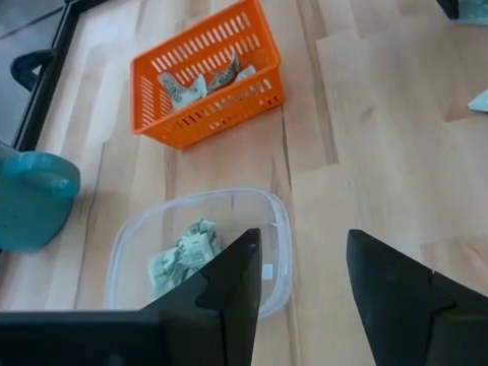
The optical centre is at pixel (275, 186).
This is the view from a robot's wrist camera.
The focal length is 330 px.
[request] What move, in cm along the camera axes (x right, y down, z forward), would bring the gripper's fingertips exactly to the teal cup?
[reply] (-25.9, -1.7, 20.1)
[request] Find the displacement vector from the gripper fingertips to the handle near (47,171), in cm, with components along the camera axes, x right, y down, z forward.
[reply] (-23.1, -3.4, 20.6)
